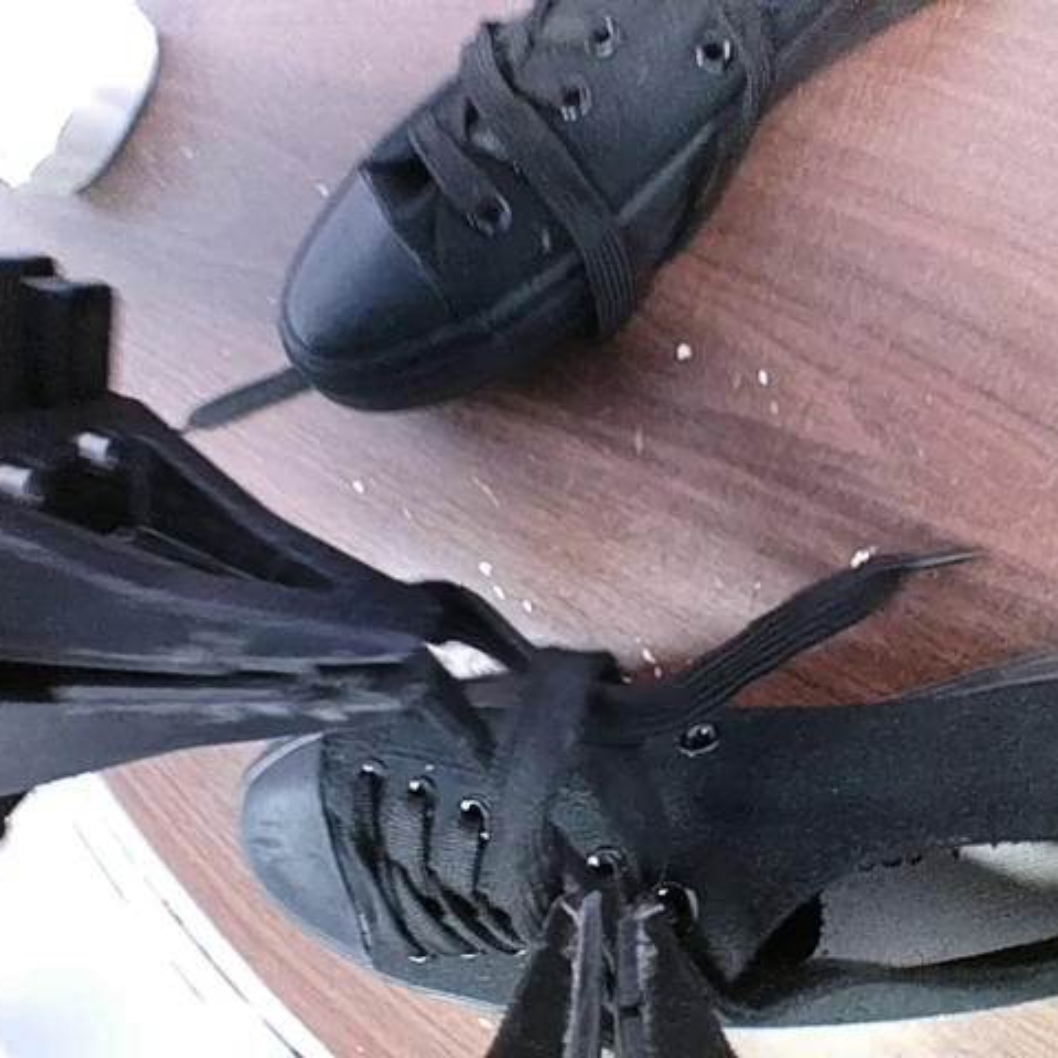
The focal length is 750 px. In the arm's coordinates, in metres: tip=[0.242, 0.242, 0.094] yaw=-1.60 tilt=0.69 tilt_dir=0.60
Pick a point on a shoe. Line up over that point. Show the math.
Shoe: pixel (635, 869)
Spot straight below the gripper: (669, 873)
Error right in the image: about -0.005 m
Error up in the image: about 0.001 m
Image right, in the arm's axes = (cos(yaw), sin(yaw)) = (cos(-1.60), sin(-1.60)) = (-0.029, -1.000)
Image up, in the arm's axes = (-sin(yaw), cos(yaw)) = (1.000, -0.029)
Move = error right * image right + error up * image up = -0.005 * (-0.029, -1.000) + 0.001 * (1.000, -0.029) = (0.001, 0.005) m
Goal = tip + move = (0.242, 0.242) + (0.001, 0.005) = (0.243, 0.247) m
Distance to move = sqrt(0.001^2 + 0.005^2) = 0.005 m
Lined up already (within 0.02 m)? 0.005 < 0.02, so yes
